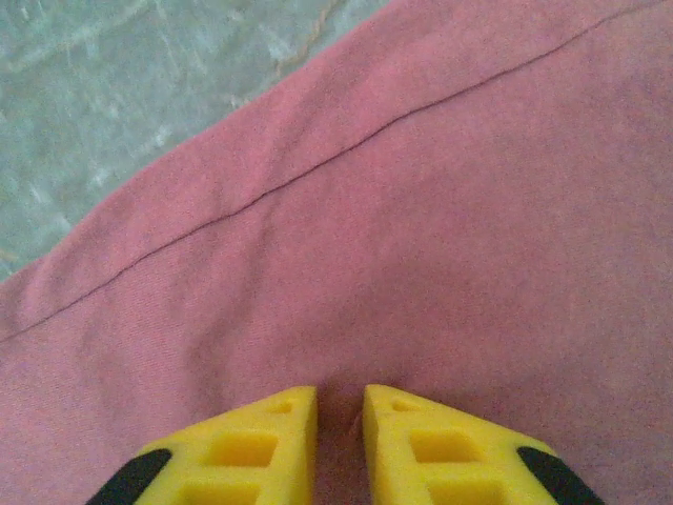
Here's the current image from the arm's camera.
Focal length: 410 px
Measure the straight-line distance from point (x=623, y=343) to point (x=203, y=345).
1. 95 millimeters
2. 189 millimeters
1

Determine whether point (x=313, y=85) is positioned at a distance of less than 60 millimeters from the camera.
1. Yes
2. No
2

Guess how far point (x=122, y=125) is from the lens.
1. 113 millimeters
2. 76 millimeters
1

What's the distance to point (x=561, y=260) from the camera position?
1. 470 millimeters
2. 152 millimeters
3. 87 millimeters
4. 268 millimeters
3

distance from point (x=561, y=260) to point (x=313, y=85)?
1. 119 millimeters
2. 70 millimeters
3. 41 millimeters
2

I'd like the distance from the camera to point (x=623, y=343).
1. 83 millimeters
2. 56 millimeters
1

How far from the camera would you say point (x=203, y=345) is?
1. 54 millimeters
2. 104 millimeters
2

Q: distance between point (x=122, y=125) and point (x=233, y=379)?
1. 615 millimeters
2. 306 millimeters
3. 152 millimeters
4. 76 millimeters
4

